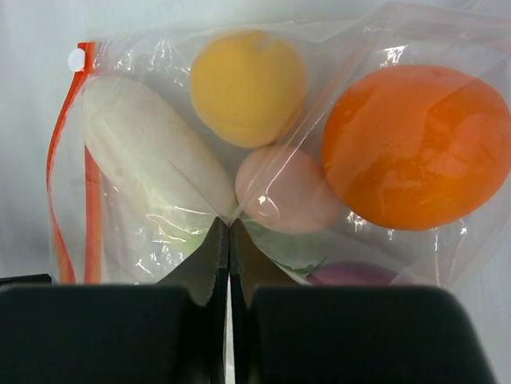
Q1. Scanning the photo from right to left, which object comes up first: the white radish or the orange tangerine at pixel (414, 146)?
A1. the orange tangerine

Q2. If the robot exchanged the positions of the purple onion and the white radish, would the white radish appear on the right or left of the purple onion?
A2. right

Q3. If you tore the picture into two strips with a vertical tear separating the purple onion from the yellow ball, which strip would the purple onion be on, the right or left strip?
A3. right

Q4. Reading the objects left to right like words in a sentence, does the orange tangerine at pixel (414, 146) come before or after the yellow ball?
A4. after

